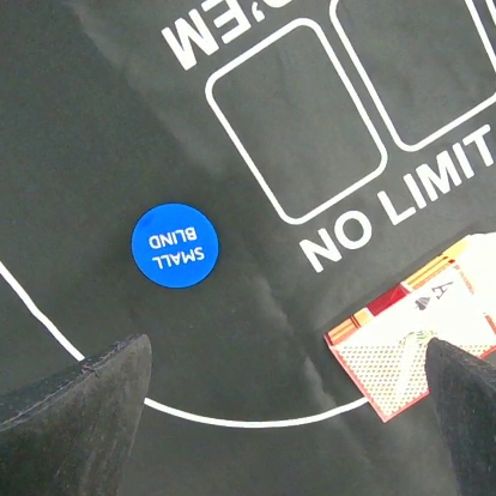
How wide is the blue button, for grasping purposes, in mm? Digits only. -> 49
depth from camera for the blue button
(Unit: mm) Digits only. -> 271
